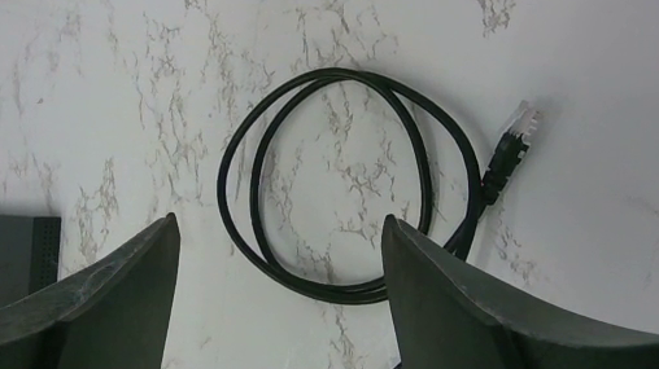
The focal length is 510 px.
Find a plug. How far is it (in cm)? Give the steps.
Position in the image: (511, 149)
Opposite edges: (485, 201), (532, 107)
Size in pixels = sqrt((532 - 485)**2 + (201 - 107)**2) = 105 px
True size ~ 4.4 cm
Distance = focal length * true size / size in pixels = 510 * 4.4 / 105 = 21.4 cm
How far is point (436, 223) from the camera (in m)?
0.241
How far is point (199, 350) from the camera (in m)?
0.333
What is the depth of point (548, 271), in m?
0.209
